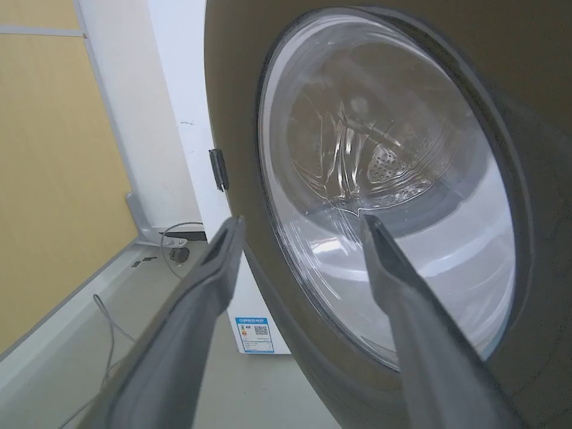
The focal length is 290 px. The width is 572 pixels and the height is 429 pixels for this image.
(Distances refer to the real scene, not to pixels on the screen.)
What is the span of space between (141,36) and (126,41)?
53 mm

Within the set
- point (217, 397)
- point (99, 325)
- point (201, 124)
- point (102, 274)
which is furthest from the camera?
point (102, 274)

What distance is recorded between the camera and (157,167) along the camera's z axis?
3.517ft

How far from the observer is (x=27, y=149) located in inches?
29.45

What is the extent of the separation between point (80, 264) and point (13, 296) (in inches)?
7.37

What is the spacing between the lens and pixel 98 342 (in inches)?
31.78

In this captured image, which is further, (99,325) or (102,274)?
(102,274)

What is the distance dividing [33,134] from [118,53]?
34.8 cm

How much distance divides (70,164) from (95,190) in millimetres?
112

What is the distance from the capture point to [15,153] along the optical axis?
0.723 meters

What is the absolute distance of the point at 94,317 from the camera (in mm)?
900

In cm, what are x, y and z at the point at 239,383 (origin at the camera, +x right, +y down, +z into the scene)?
(-9.9, 36.2, 63.5)

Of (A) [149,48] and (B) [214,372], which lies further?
(A) [149,48]

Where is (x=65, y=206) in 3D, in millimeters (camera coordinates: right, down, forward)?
(-624, -23, 855)

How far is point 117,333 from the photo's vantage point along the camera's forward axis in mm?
823

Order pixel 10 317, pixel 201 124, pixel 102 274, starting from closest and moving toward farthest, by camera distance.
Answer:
pixel 201 124 < pixel 10 317 < pixel 102 274

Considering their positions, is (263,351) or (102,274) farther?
(102,274)

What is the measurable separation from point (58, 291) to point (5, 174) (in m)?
0.341

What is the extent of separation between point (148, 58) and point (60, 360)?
2.869 ft

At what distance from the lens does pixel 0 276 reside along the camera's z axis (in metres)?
0.707

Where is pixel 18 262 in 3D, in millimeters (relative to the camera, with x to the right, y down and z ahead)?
(-661, 119, 745)

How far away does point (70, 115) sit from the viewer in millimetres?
850

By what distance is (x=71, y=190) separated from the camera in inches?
34.33
